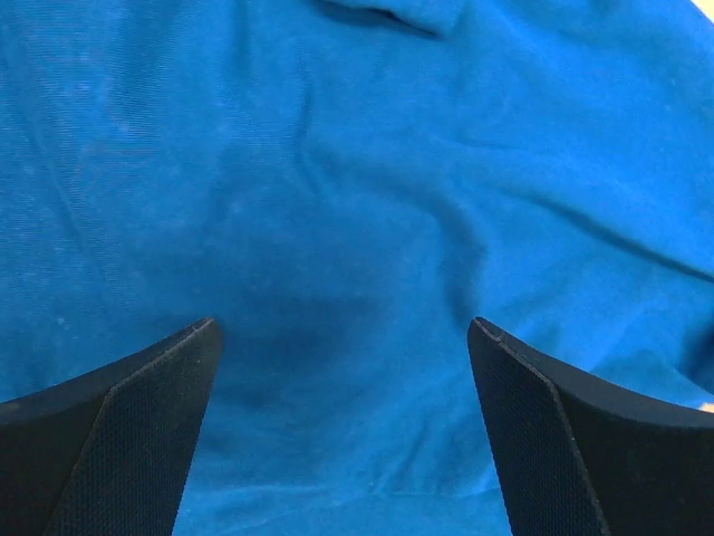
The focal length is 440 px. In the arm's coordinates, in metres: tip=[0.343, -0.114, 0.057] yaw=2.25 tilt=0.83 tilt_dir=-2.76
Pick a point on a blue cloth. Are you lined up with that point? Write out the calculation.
Blue cloth: pixel (340, 178)
Where the gripper would land, going straight down: (316, 309)
Gap right in the image ≈ 0.010 m
Gap up in the image ≈ 0.056 m
Image right, in the arm's axes = (cos(yaw), sin(yaw)) = (cos(2.25), sin(2.25)) = (-0.628, 0.778)
Image up, in the arm's axes = (-sin(yaw), cos(yaw)) = (-0.778, -0.628)
Move = gap right · image right + gap up · image up = 0.010 · (-0.628, 0.778) + 0.056 · (-0.778, -0.628) = (-0.050, -0.027) m
Goal = tip + move = (0.343, -0.114) + (-0.050, -0.027) = (0.293, -0.141) m
Distance to move = √((-0.050)² + (-0.027)²) = 0.057 m
Lined up (within 0.02 m)? 0.057 ≥ 0.02, so no
